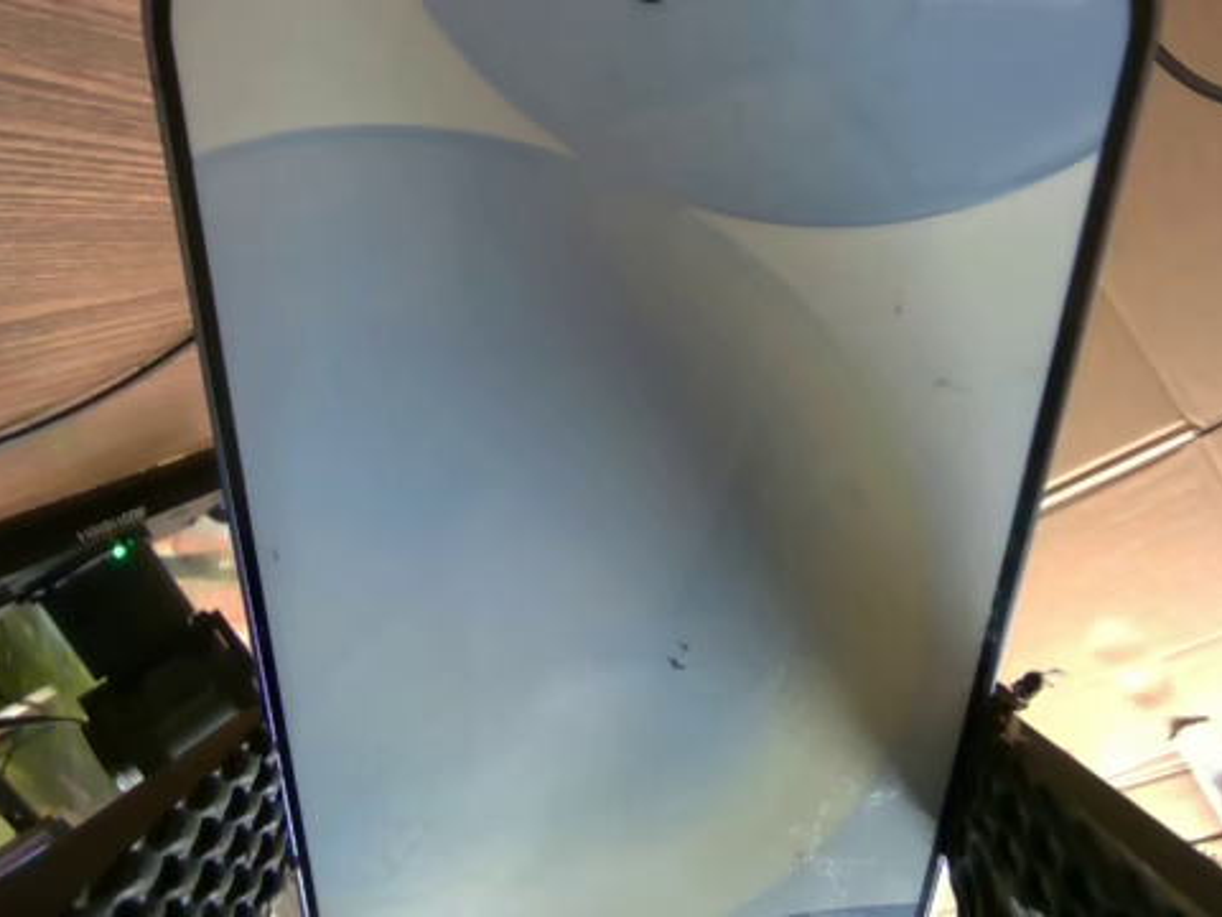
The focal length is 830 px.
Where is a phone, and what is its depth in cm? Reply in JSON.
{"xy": [645, 255], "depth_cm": 6.8}
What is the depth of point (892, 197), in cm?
6.6
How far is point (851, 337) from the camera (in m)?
0.071
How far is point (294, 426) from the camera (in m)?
0.074
